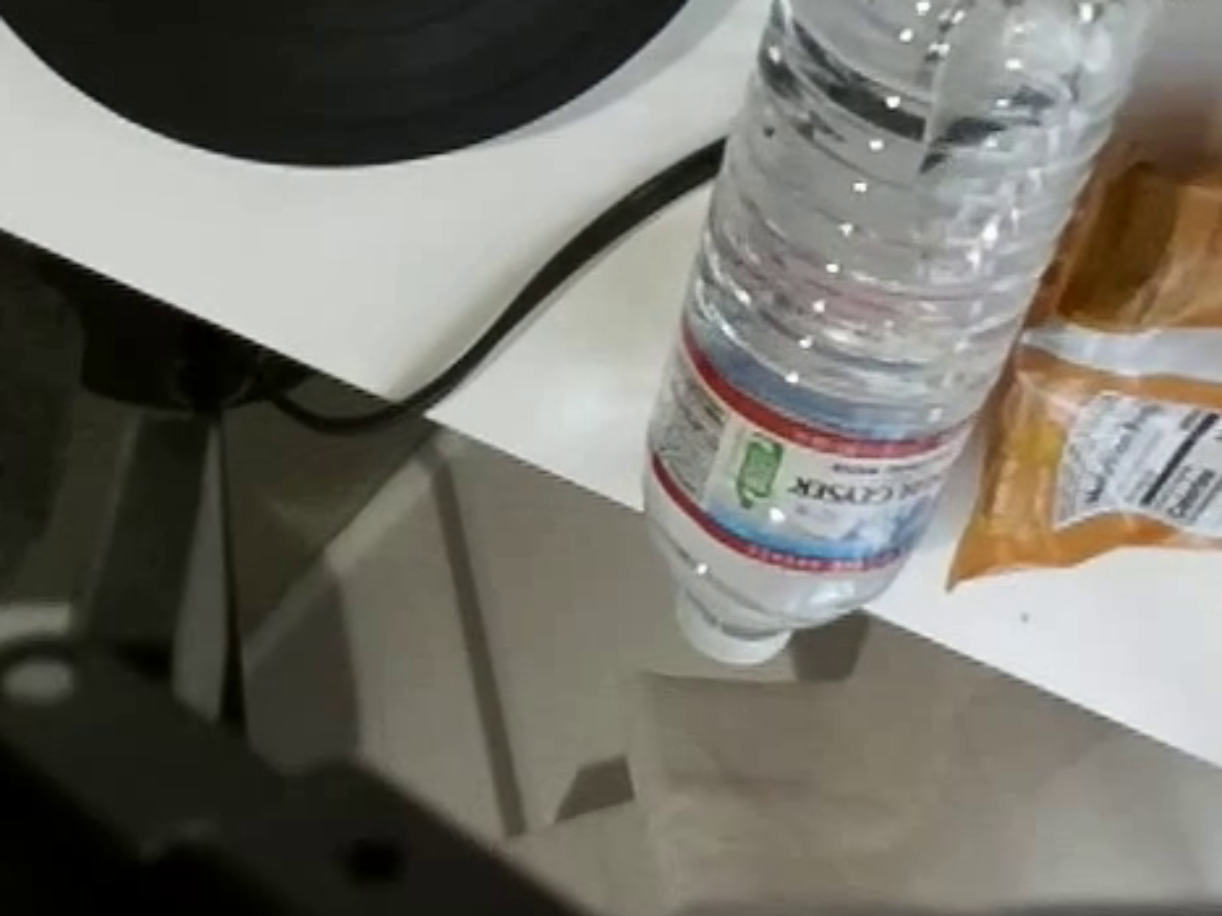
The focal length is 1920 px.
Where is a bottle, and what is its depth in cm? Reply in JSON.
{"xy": [964, 1], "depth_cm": 31.2}
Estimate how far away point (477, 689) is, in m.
1.459
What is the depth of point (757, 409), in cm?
37.6
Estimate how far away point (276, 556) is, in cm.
176.8
